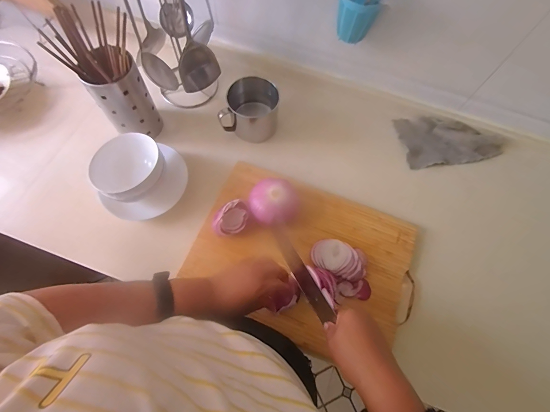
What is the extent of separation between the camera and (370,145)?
690mm

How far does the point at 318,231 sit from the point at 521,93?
50.6cm

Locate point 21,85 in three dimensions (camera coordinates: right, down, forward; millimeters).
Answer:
(-563, -268, 645)

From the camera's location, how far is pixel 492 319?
0.58 meters

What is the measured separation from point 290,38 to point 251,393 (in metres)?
0.67

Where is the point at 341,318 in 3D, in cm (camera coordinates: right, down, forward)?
(8.7, 14.7, 38.9)

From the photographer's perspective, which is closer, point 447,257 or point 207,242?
point 207,242

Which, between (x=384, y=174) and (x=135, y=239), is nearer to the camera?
(x=135, y=239)

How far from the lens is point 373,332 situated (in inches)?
14.04

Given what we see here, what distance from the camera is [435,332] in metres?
0.60

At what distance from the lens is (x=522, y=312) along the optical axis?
573mm

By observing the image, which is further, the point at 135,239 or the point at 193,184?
the point at 193,184

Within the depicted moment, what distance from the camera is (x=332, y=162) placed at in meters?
0.68

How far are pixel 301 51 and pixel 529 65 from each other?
0.44 meters

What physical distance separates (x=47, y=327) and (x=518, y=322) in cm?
75.4

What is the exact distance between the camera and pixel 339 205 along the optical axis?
0.62m

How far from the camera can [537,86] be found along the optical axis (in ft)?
1.92

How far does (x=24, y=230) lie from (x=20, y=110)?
0.28m

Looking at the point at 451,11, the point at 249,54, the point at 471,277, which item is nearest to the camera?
the point at 451,11

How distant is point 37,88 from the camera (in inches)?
25.88

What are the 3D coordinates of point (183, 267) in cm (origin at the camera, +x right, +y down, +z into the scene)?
(-16.9, 11.4, 54.3)

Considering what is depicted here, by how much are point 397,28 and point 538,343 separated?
2.153ft

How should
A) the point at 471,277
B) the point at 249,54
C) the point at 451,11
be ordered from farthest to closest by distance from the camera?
the point at 249,54, the point at 471,277, the point at 451,11
